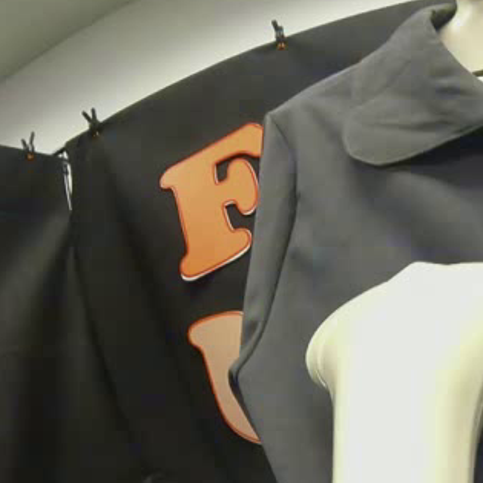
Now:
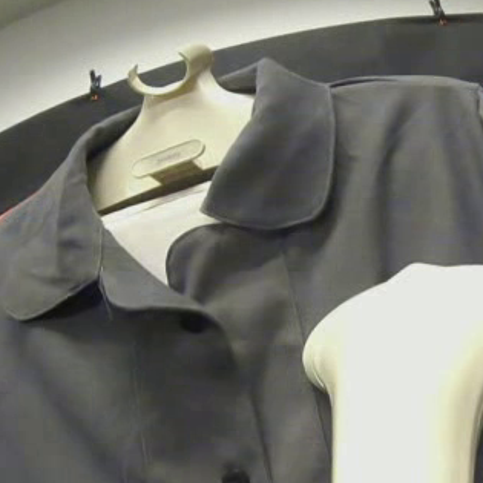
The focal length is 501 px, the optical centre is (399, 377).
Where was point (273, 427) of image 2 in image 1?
out of view
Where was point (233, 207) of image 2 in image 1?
out of view
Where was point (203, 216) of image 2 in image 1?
out of view
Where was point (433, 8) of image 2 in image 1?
out of view
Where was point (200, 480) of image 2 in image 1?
out of view
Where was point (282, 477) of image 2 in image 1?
out of view
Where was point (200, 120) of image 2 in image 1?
out of view
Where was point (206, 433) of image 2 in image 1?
out of view
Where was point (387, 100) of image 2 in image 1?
out of view
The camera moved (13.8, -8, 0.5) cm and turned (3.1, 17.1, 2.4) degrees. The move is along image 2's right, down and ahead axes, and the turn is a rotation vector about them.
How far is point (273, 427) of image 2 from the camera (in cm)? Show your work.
Same point in image 1: out of view, so can't triangulate
Estimated depth ≈ 24.4 cm
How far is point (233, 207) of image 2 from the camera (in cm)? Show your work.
Same point in image 1: out of view, so can't triangulate
Estimated depth ≈ 24.3 cm
